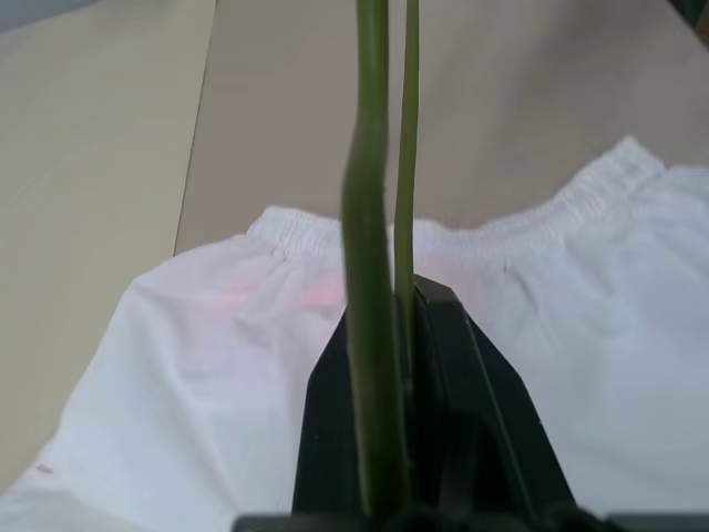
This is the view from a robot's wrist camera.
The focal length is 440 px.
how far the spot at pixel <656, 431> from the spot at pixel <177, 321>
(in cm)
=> 25.3 centimetres
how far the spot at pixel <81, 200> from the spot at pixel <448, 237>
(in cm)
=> 31.6 centimetres
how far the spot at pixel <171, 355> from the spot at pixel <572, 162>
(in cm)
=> 27.3 centimetres
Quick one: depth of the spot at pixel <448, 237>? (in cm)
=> 25.1 centimetres
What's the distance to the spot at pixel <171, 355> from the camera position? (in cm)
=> 25.7 centimetres
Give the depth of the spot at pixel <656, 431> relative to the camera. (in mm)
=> 187 millimetres
